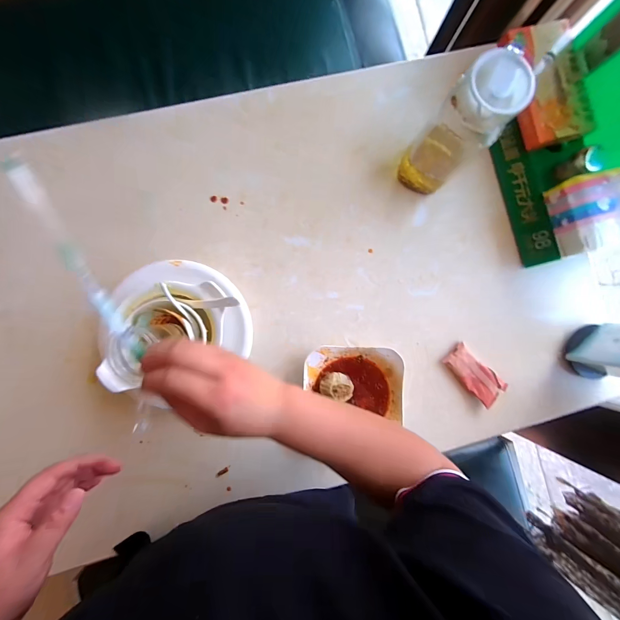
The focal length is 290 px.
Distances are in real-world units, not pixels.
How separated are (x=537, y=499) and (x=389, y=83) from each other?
1189 mm

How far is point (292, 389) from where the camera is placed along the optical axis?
0.29 m

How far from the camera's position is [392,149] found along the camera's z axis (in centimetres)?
51.6

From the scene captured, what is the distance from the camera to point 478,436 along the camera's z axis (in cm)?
52.2

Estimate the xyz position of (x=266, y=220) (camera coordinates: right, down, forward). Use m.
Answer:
(-0.076, -0.156, 0.511)

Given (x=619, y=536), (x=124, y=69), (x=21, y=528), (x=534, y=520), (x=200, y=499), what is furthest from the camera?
(x=124, y=69)

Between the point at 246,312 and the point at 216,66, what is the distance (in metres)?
0.76

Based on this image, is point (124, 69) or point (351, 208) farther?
point (124, 69)

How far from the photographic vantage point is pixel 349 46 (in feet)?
2.62

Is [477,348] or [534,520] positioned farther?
[534,520]

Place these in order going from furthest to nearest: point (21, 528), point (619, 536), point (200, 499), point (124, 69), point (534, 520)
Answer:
1. point (124, 69)
2. point (534, 520)
3. point (619, 536)
4. point (200, 499)
5. point (21, 528)

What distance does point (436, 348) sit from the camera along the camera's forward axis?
0.52 metres

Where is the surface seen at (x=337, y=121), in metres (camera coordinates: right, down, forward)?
(0.046, -0.322, 0.503)

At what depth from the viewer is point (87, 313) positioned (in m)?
0.58

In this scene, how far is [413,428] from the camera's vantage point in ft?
1.72

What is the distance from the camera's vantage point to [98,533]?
47.9cm

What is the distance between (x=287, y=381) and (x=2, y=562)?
0.34m

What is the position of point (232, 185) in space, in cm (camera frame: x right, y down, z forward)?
(-13.4, -21.4, 50.4)

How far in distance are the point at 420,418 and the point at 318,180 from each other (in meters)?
0.46

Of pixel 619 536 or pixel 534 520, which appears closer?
pixel 619 536

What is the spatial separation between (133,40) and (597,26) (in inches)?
38.93

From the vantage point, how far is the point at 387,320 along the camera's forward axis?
523mm

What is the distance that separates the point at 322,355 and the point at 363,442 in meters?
0.20
